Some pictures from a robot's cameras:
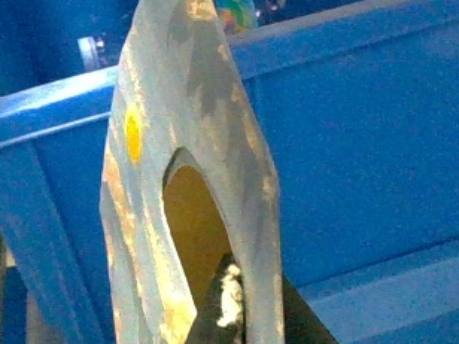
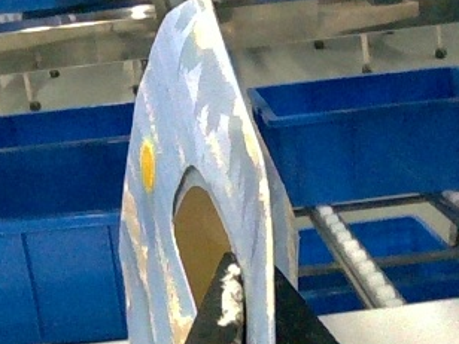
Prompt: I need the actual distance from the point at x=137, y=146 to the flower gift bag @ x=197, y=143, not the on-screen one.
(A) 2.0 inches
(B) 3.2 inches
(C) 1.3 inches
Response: (A) 2.0 inches

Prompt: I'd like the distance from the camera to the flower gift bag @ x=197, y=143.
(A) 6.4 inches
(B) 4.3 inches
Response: (B) 4.3 inches

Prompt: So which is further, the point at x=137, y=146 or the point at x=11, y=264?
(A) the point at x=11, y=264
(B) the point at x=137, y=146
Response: (A) the point at x=11, y=264

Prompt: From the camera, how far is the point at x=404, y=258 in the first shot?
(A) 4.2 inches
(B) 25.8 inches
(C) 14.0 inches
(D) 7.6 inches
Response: (C) 14.0 inches

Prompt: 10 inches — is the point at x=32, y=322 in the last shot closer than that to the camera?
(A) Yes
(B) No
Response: (B) No

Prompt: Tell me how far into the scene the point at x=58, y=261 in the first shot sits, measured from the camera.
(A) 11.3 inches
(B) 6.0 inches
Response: (A) 11.3 inches

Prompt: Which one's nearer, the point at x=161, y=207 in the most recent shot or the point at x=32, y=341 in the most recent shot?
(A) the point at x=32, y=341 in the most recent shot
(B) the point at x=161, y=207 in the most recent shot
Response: (B) the point at x=161, y=207 in the most recent shot

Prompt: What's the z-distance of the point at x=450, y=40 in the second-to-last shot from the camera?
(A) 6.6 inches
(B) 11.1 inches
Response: (B) 11.1 inches

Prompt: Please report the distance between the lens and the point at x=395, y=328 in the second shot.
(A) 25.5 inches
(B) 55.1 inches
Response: (A) 25.5 inches

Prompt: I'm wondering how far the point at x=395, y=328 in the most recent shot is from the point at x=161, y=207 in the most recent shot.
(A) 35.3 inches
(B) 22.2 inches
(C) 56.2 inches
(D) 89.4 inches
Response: (B) 22.2 inches

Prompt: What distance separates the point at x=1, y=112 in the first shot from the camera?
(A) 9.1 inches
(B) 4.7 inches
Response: (A) 9.1 inches

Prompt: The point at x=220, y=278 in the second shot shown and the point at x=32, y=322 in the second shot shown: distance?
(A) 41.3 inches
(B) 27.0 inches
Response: (B) 27.0 inches

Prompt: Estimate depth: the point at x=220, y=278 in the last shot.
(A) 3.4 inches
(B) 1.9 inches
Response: (A) 3.4 inches

